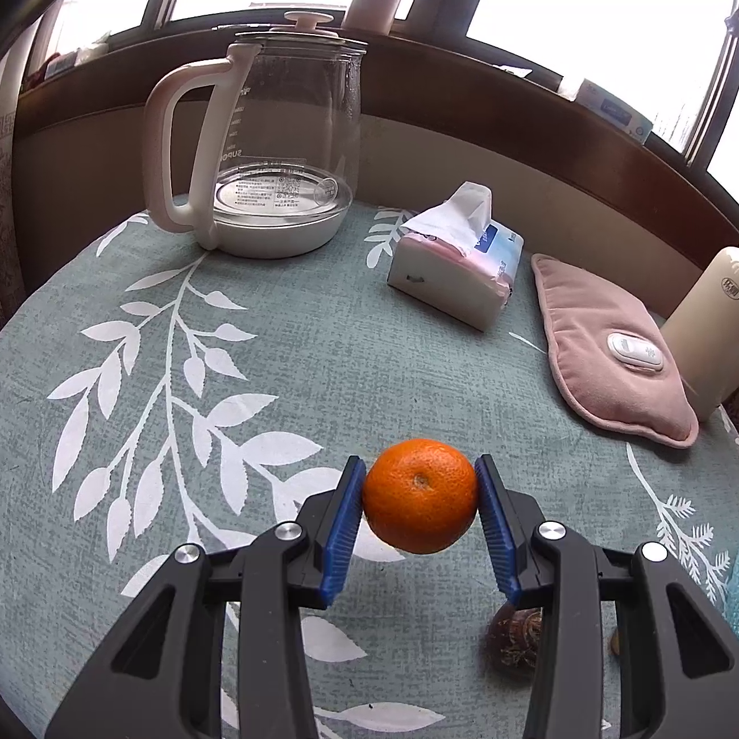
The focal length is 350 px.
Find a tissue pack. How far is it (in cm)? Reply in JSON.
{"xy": [469, 286], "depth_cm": 25.3}
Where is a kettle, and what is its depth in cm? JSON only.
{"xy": [273, 181], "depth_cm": 24.7}
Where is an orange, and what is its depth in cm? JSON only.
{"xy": [422, 483], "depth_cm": 10.3}
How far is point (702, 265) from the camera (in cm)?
46.2
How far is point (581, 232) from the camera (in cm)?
45.0
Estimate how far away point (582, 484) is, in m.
0.197
